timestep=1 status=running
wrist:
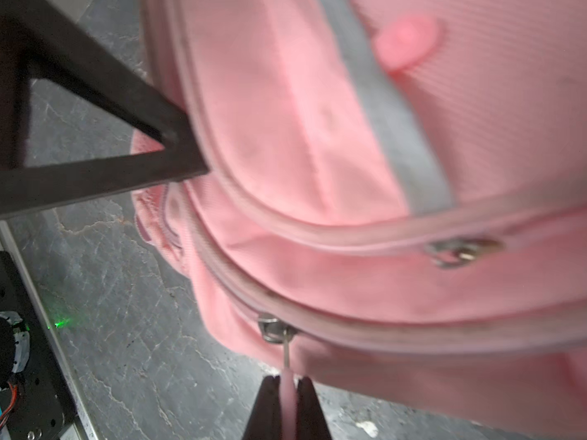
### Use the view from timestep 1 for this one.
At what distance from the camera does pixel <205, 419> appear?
207 millimeters

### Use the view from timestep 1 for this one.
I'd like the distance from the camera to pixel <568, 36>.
67 millimeters

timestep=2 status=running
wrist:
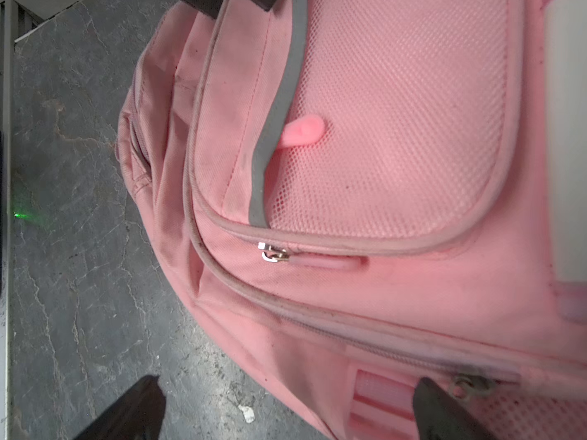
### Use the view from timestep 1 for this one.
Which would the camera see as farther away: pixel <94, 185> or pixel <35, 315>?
pixel <35, 315>

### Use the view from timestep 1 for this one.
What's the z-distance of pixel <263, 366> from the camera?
199 millimeters

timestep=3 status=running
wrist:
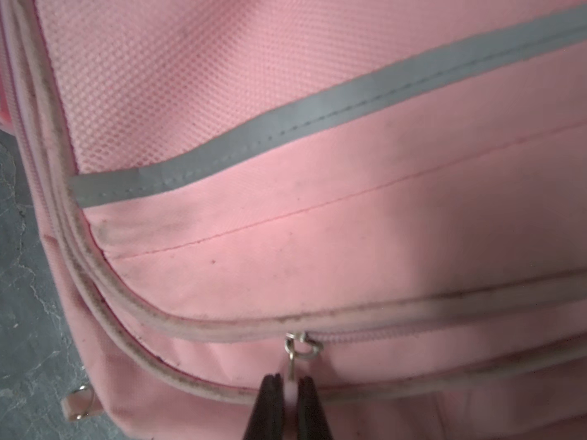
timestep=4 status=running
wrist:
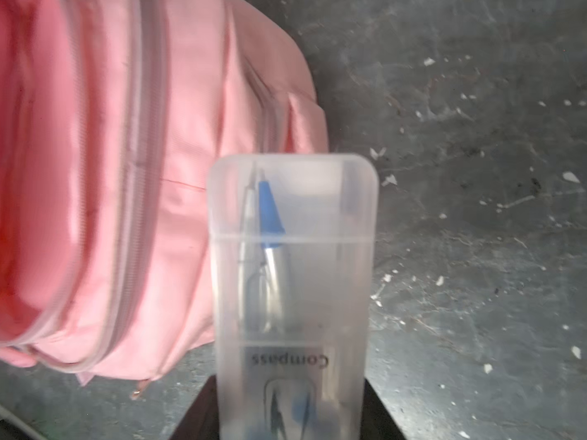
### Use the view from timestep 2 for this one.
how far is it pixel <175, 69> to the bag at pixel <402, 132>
171 millimeters

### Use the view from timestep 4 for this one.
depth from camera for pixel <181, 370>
280 millimeters

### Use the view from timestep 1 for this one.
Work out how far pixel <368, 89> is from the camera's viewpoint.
79 millimeters

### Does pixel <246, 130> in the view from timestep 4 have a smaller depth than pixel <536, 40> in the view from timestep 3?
no

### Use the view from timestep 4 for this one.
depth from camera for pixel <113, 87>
147 millimeters

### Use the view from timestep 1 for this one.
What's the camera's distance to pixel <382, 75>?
80 millimeters

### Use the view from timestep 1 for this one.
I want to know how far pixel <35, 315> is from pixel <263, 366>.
254 millimeters

